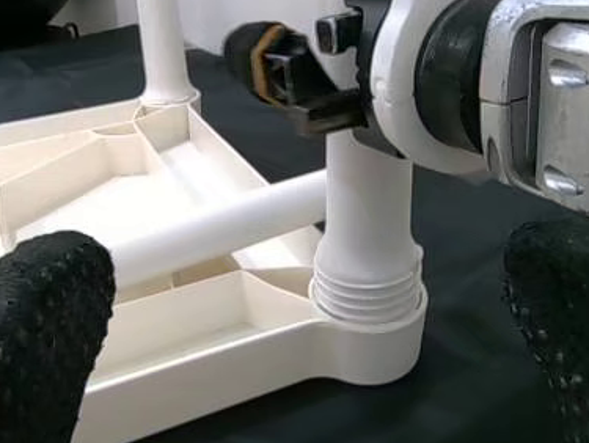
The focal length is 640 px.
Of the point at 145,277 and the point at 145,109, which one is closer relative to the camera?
the point at 145,277

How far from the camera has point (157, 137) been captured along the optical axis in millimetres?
531

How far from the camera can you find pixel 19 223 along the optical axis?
433mm

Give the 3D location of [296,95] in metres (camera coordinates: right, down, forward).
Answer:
(0.000, -0.043, 0.220)

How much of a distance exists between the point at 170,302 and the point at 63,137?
9.58 inches

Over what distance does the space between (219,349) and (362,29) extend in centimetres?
14.8

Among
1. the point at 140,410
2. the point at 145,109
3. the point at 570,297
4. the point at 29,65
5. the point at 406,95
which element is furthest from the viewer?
the point at 29,65

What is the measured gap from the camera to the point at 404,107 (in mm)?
191

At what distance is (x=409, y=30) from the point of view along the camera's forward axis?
183 millimetres

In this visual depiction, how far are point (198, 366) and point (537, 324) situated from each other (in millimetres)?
206

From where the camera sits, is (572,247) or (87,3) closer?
(572,247)

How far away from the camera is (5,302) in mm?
71

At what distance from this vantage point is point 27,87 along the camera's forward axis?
74.1 cm

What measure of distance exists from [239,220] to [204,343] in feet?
0.207

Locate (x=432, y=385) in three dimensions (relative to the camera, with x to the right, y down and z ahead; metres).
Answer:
(0.065, 0.077, 0.314)

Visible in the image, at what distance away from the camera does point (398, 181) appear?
27.5 cm

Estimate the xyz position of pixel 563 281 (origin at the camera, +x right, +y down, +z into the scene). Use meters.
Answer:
(0.034, 0.008, 0.085)

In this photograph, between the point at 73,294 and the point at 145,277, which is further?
the point at 145,277

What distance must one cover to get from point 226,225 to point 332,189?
64 millimetres

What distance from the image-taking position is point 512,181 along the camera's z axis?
0.168 m

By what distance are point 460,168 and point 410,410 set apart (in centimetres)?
14.1

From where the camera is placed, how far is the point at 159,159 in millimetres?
491

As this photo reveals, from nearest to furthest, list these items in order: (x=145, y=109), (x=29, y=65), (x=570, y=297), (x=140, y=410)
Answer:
(x=570, y=297) < (x=140, y=410) < (x=145, y=109) < (x=29, y=65)
